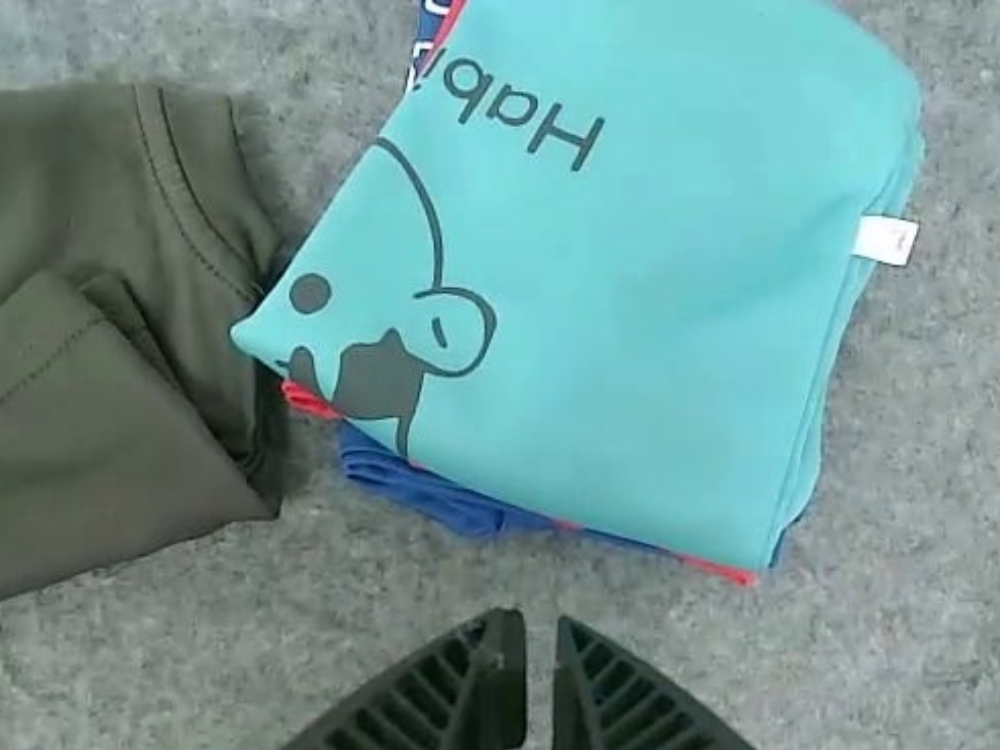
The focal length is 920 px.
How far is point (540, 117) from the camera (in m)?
0.252
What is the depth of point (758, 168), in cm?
24.8
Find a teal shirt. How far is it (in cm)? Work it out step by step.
Pixel: (614, 265)
Edge pixels: (365, 153), (839, 346)
Apparent size = √((839 − 365)² + (346 − 153)²) = 512 px
Actual size ≈ 13.4 cm
Depth = focal length × actual size / apparent size = 920 × 13.4 / 512 = 24.1 cm
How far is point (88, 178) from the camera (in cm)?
27.0
